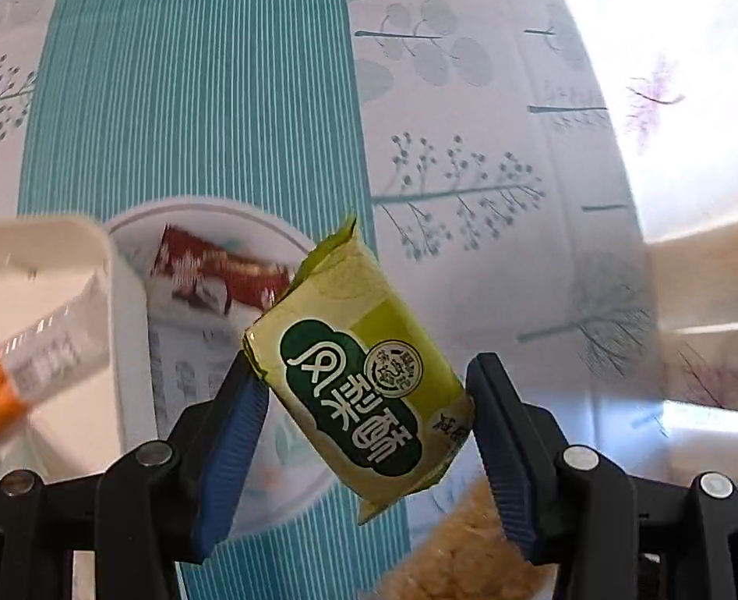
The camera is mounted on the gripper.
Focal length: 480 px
Q: need distance the table @ <209, 90> to the spot at <336, 4>
Answer in cm. Format: JSON
A: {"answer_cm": 11.9}
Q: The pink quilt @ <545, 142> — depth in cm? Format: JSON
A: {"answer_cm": null}
Q: How far do you reckon the dark red wrapped snack @ <217, 273> is from the spot at <570, 63> in cm? Format: JSON
A: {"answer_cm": 33.3}
Q: At which pixel can you see the round plate, and how far away, in cm? Format: JSON
A: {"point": [240, 222], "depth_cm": 28.0}
Q: How far is the spot at <53, 186> from where the picture was taken in cm? Format: JSON
A: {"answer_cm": 25.4}
Q: Tell me how far it is between the spot at <374, 376> and the green snack packet @ <361, 378>. Answer in cm. Format: JSON
A: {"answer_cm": 0.3}
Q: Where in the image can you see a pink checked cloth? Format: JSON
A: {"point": null}
